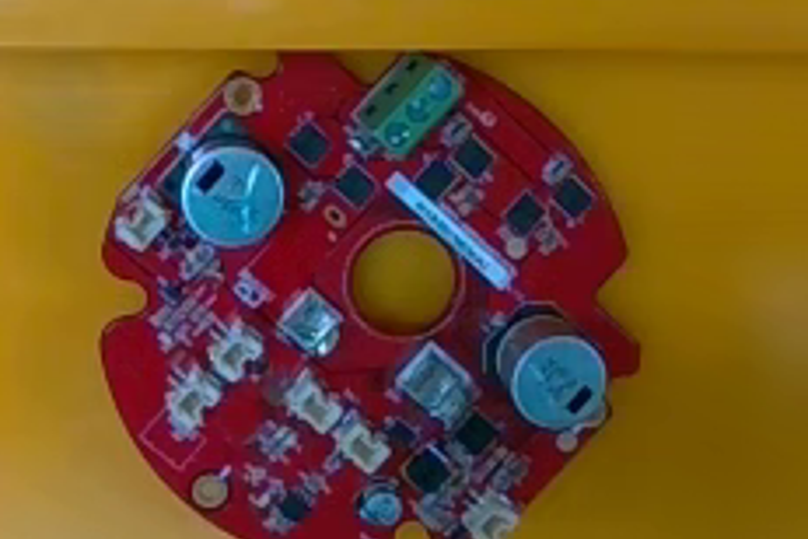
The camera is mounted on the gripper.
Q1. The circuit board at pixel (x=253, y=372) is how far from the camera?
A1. 23.8 cm

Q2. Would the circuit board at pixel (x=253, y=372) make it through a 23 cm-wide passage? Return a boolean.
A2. True

